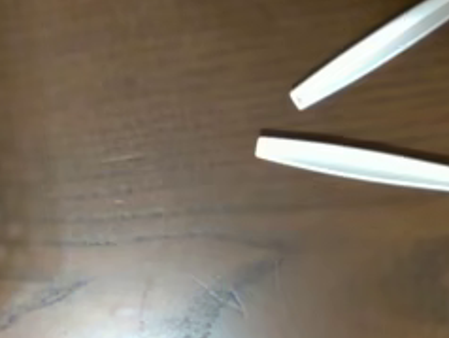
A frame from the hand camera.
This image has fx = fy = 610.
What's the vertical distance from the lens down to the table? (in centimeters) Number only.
24.3
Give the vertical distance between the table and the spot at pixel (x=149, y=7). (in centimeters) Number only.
0.0
